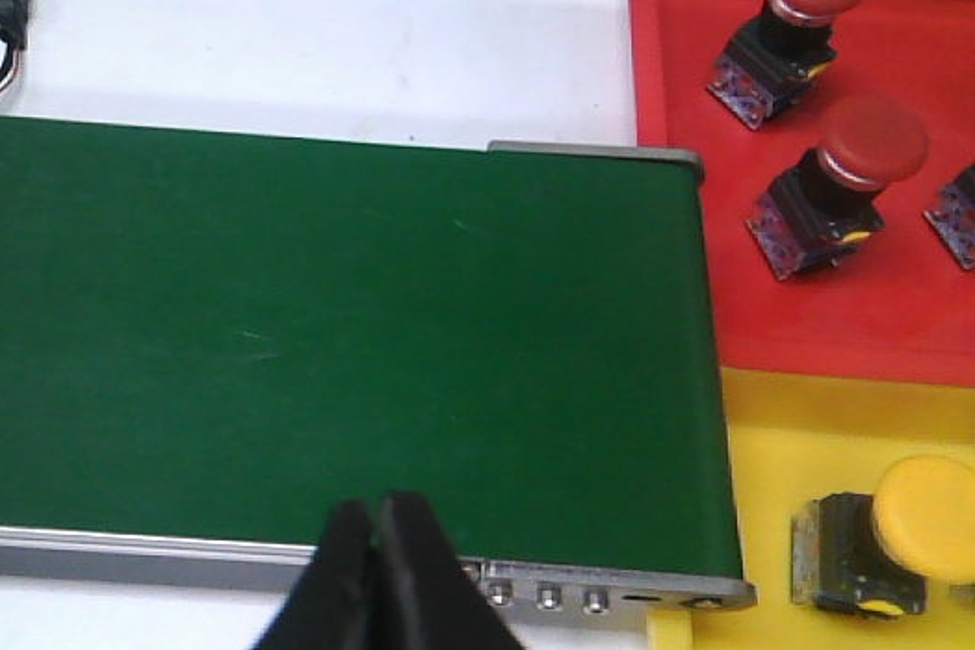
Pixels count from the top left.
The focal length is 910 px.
Best lateral move for the gripper to line up with the yellow button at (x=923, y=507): right.
The correct sideways move for the gripper to avoid the red tray at (x=890, y=314) is to the left.
In this shot, the vertical image direction of the red tray at (x=890, y=314) with respect to the yellow button is up.
